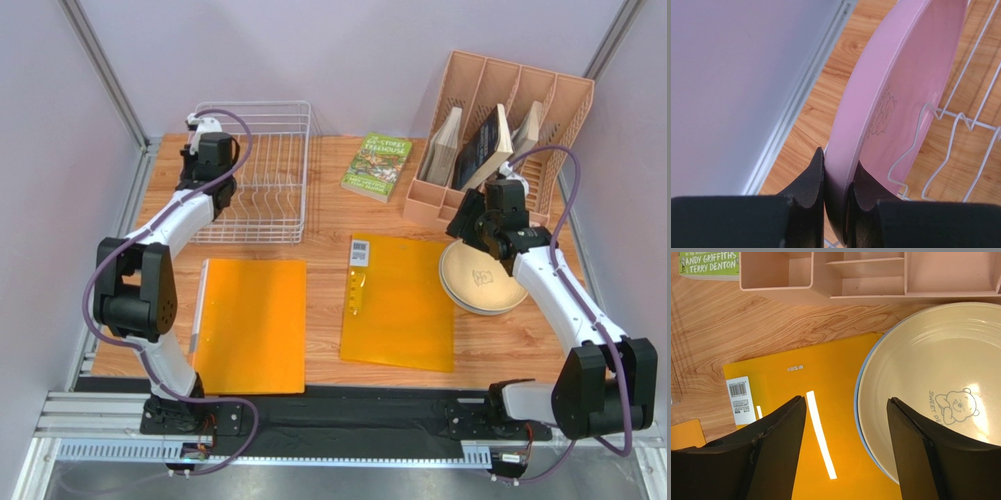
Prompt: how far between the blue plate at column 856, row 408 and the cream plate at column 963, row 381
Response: 0.116 metres

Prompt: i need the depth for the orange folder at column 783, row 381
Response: 0.316 metres

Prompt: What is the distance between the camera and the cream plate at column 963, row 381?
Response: 0.222 metres

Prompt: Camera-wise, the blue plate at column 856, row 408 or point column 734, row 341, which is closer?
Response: the blue plate at column 856, row 408

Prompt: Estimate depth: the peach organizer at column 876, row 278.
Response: 0.253 metres

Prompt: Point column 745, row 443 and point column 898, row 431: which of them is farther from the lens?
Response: point column 898, row 431

